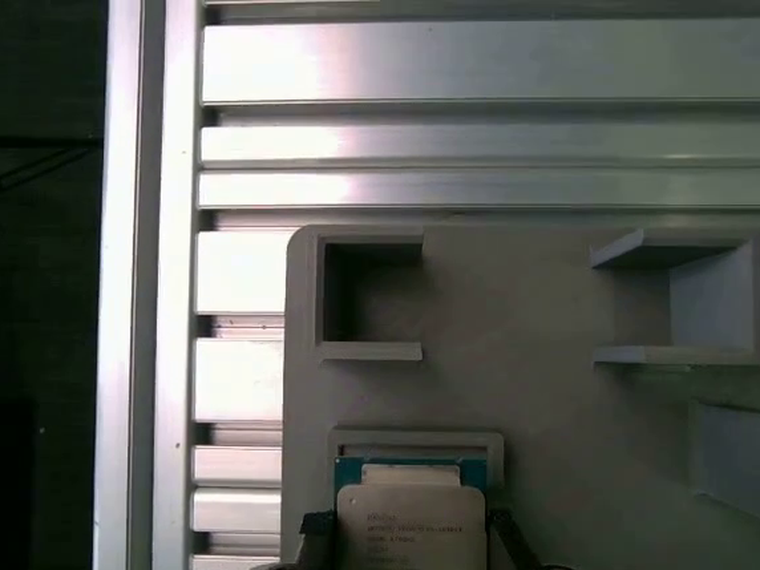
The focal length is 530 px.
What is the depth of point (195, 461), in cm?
19.5
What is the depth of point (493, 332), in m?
0.18
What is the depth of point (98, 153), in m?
1.07
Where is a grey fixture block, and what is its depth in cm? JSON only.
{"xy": [700, 279], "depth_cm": 16.3}
